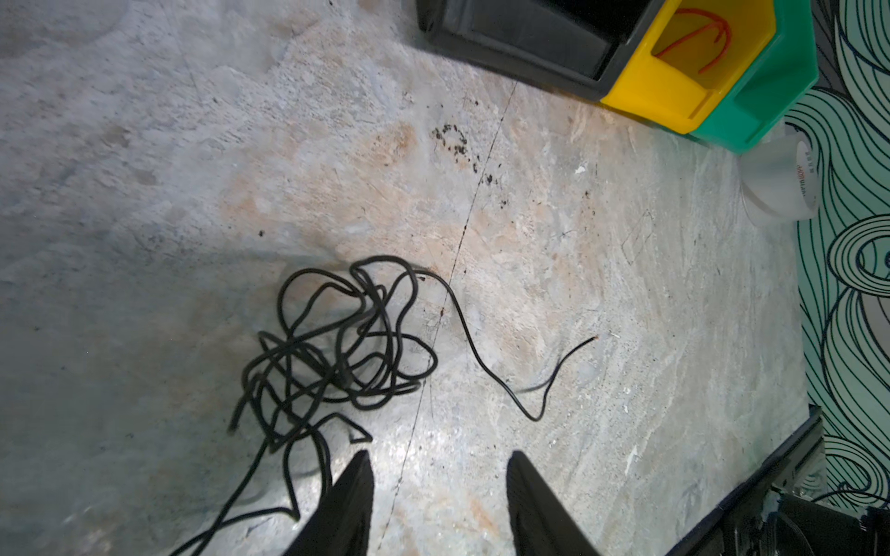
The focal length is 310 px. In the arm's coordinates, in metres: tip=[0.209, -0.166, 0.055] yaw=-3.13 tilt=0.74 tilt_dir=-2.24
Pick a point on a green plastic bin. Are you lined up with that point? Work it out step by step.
Green plastic bin: at (780, 76)
Going straight down, the gripper lands at: (377, 418)
Gap right in the image ≈ 0.353 m
Gap up in the image ≈ 0.244 m
Image right, in the arm's axes = (cos(yaw), sin(yaw)) = (cos(-3.13), sin(-3.13)) = (-1.000, -0.012)
Image up, in the arm's axes = (-sin(yaw), cos(yaw)) = (0.012, -1.000)
Move = gap right * image right + gap up * image up = 0.353 * (-1.000, -0.012) + 0.244 * (0.012, -1.000) = (-0.350, -0.248) m
Target = tip + move = (0.209, -0.166) + (-0.350, -0.248) = (-0.141, -0.414) m
Distance to move = sqrt((-0.350)^2 + (-0.248)^2) = 0.429 m
Lined up (within 0.02 m)? 0.429 >= 0.02, so no
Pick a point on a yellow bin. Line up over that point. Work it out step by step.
Yellow bin: at (669, 89)
Going straight down, the gripper lands at: (377, 418)
Gap right in the image ≈ 0.184 m
Gap up in the image ≈ 0.183 m
Image right, in the arm's axes = (cos(yaw), sin(yaw)) = (cos(-3.13), sin(-3.13)) = (-1.000, -0.012)
Image up, in the arm's axes = (-sin(yaw), cos(yaw)) = (0.012, -1.000)
Move = gap right * image right + gap up * image up = 0.184 * (-1.000, -0.012) + 0.183 * (0.012, -1.000) = (-0.182, -0.185) m
Target = tip + move = (0.209, -0.166) + (-0.182, -0.185) = (0.027, -0.351) m
Distance to move = sqrt((-0.182)^2 + (-0.185)^2) = 0.260 m
Already lined up (within 0.02 m)? 0.260 >= 0.02, so no
